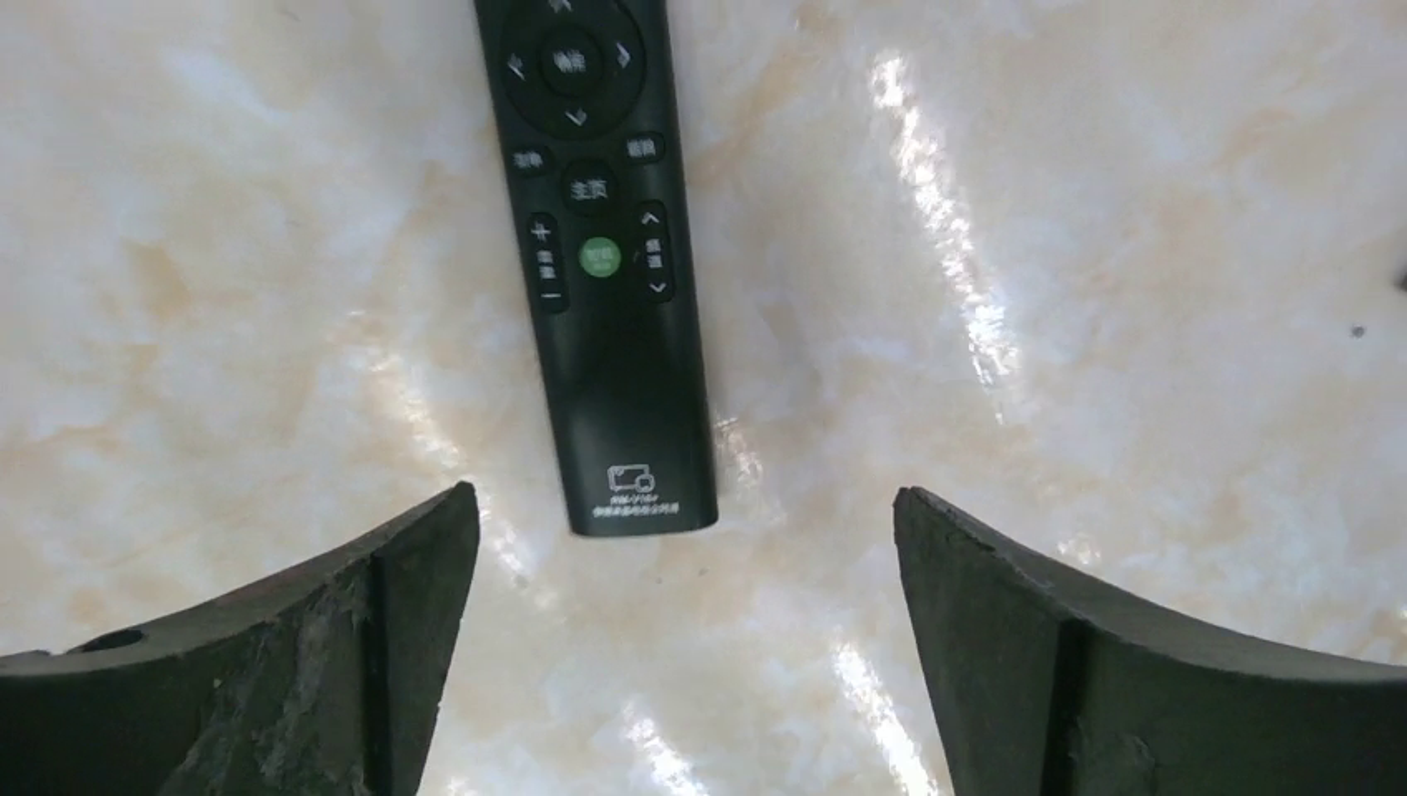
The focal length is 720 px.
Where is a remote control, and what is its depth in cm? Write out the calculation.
Location: (573, 50)
Edge pixels: (524, 271), (691, 254)
Apparent span = sqrt((691 - 524)**2 + (271 - 254)**2) = 168 px
Real span ~ 3.7 cm
Distance from the camera = focal length * real span / apparent span = 720 * 3.7 / 168 = 15.9 cm
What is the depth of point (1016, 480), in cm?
19.0
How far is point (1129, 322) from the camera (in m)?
0.17
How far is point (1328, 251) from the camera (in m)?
0.17
